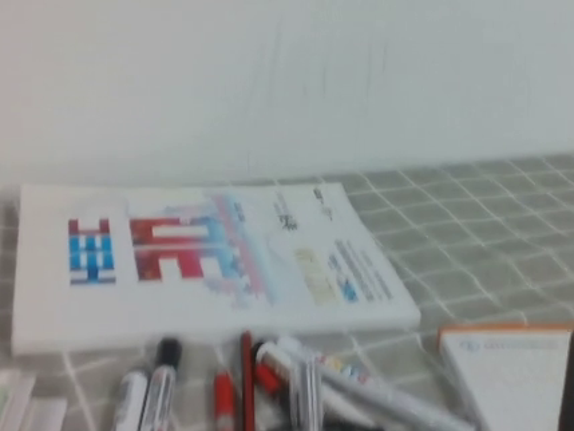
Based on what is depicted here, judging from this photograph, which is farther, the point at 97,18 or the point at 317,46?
the point at 317,46

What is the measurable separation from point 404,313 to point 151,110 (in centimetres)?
30.1

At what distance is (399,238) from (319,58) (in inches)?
7.53

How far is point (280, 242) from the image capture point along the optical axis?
68.7 centimetres

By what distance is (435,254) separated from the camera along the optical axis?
0.704 metres

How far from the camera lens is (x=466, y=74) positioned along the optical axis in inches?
33.21

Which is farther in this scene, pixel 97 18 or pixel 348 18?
pixel 348 18

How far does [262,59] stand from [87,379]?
35.2 centimetres

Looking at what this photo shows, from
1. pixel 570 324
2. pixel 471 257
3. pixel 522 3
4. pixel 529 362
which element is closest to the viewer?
pixel 529 362

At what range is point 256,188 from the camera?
2.547 ft

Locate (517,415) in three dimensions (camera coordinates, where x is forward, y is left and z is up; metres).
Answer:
(0.512, -0.146, -0.127)

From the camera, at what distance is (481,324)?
615 mm

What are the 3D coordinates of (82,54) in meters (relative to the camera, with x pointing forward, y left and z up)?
(0.691, 0.171, 0.135)

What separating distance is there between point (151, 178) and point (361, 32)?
24.4 cm

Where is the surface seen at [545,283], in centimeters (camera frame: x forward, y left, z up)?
(67.7, -21.8, -5.7)

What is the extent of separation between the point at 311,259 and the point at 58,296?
0.200m

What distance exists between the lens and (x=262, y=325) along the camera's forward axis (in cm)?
58.2

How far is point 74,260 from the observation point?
63.1cm

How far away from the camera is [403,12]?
0.779 meters

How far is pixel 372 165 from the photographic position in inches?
33.88

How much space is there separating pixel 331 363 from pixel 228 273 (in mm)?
128

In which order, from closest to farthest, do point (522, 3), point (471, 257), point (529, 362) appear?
1. point (529, 362)
2. point (471, 257)
3. point (522, 3)
